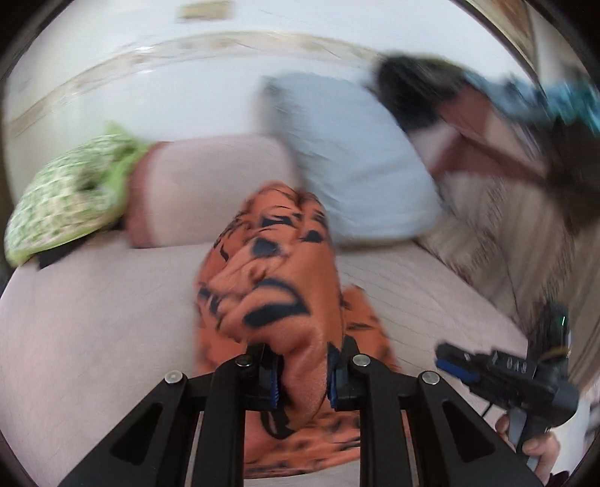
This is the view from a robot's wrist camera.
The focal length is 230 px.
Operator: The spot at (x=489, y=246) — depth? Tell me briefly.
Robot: Roughly 407 mm.
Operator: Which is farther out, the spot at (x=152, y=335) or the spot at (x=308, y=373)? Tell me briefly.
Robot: the spot at (x=152, y=335)
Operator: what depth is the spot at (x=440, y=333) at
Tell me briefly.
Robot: Maybe 301 mm.
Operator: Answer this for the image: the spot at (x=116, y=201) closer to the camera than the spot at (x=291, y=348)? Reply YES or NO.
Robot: NO.
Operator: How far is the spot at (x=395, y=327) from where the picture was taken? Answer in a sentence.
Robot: It's 318 mm away.
